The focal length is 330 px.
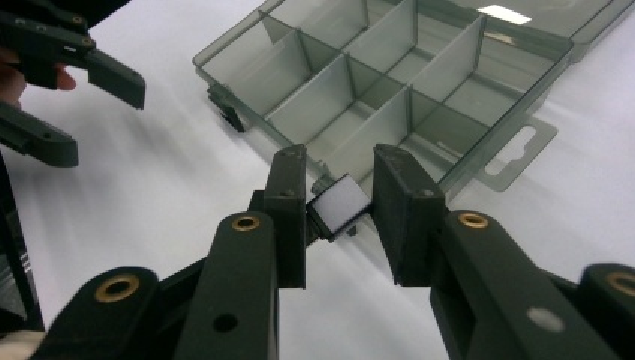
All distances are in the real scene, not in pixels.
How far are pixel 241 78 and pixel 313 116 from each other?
5.5 centimetres

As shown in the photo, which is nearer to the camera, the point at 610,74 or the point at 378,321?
the point at 378,321

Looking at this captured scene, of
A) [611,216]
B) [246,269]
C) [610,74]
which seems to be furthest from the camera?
[610,74]

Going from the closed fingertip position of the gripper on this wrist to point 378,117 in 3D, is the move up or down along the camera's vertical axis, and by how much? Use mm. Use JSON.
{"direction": "up", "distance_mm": 38}

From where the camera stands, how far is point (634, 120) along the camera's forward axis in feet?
0.562

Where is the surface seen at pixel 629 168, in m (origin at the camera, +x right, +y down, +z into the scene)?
(0.155, -0.005, 0.160)

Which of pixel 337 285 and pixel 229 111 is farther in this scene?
pixel 229 111

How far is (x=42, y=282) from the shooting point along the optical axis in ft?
0.740

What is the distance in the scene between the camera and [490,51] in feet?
0.643

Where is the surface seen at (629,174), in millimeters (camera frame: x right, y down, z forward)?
(154, -2, 159)

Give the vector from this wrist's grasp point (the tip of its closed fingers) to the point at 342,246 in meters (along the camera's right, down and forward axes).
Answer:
(0.005, 0.030, 0.067)

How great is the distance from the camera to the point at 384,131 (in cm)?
17.9

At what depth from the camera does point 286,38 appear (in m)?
0.221

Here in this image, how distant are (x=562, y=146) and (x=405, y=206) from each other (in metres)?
0.152

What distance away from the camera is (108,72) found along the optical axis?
21.3cm

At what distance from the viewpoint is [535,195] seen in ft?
0.545

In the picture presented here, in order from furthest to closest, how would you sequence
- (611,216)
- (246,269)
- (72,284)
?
(72,284)
(611,216)
(246,269)

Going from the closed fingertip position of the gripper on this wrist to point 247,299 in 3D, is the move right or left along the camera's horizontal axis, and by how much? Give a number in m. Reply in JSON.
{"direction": "left", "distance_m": 0.020}

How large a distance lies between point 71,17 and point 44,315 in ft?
0.647

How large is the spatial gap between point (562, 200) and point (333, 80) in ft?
0.457

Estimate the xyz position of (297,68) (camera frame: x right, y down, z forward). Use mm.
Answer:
(-15, -82, 240)

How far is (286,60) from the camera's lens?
0.758 feet

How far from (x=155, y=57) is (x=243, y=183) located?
0.675ft

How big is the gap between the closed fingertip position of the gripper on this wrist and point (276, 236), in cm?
4.0

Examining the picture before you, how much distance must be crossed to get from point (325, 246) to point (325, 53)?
124 mm

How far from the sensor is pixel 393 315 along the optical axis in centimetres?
15.6
